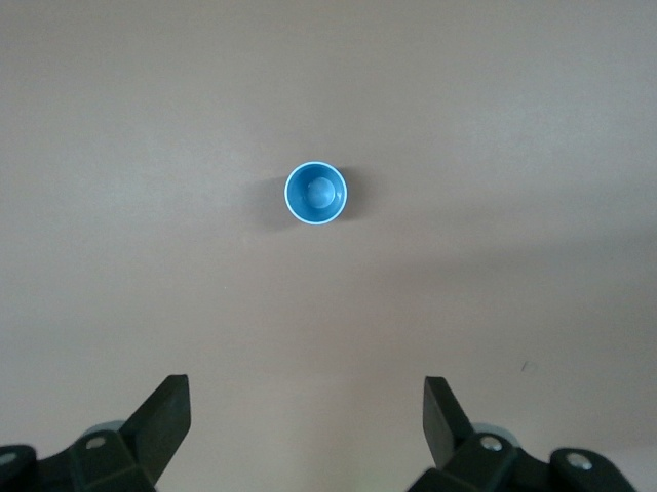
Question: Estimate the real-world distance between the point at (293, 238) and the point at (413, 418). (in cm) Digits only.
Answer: 35.6

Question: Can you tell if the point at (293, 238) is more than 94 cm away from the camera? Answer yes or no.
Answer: No.

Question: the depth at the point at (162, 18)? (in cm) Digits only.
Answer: 55.8

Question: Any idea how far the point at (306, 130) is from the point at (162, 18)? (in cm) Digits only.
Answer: 25.4

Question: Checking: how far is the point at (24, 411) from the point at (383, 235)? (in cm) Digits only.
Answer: 64.9

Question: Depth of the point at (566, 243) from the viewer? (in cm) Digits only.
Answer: 60.9

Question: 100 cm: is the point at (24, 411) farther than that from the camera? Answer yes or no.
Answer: No.

